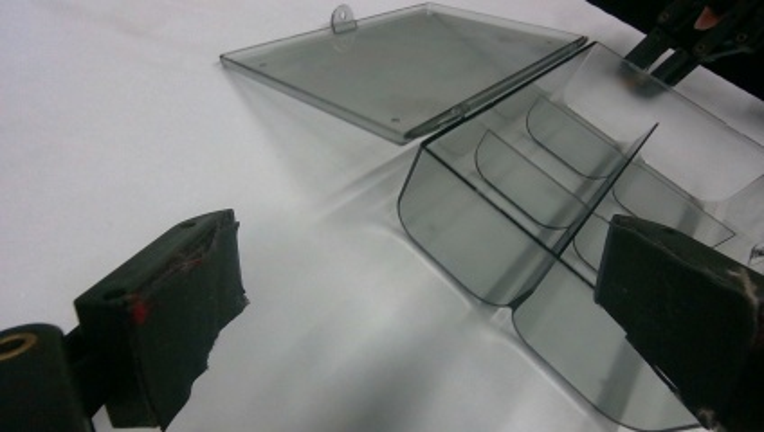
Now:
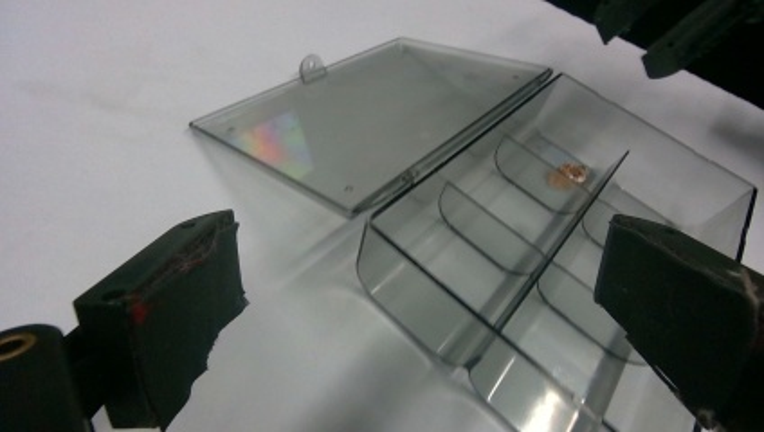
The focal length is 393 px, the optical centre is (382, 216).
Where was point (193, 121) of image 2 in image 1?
[224, 54]
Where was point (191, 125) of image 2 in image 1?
[222, 57]
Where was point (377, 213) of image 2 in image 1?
[431, 139]
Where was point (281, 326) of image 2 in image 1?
[320, 256]
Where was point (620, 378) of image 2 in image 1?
hidden
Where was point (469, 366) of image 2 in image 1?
[514, 304]
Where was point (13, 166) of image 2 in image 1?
[35, 76]
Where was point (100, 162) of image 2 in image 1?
[127, 83]
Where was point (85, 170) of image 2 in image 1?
[111, 88]
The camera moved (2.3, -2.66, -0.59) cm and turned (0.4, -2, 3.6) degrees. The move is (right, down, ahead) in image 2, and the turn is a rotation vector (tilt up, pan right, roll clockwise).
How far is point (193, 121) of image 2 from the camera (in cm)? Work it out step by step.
Match in image 1: (224, 54)
Lens distortion: small
With the camera's turn undone = (224, 54) rotated by (-0.4, 2, -3.6) degrees = (231, 69)
Disparity in y = 69 - 121 = -52 px
Pixels from centre = 69 - 216 = -147 px
Depth = (focal length · move down - pixels from centre · move ahead) / disparity = (393 · (-2.66) - (-147) · (-0.59)) / (-52) = (-1045.38 - 86.73) / (-52) = -1132.11 / (-52) = 21.8 cm
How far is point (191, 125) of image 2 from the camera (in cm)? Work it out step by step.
Match in image 1: (222, 57)
Lens distortion: small
With the camera's turn undone = (222, 57) rotated by (-0.4, 2, -3.6) degrees = (229, 72)
Disparity in y = 72 - 125 = -53 px
Pixels from centre = 72 - 216 = -144 px
Depth = (focal length · move down - pixels from centre · move ahead) / disparity = (393 · (-2.66) - (-144) · (-0.59)) / (-53) = (-1045.38 - 84.96) / (-53) = -1130.34 / (-53) = 21.3 cm
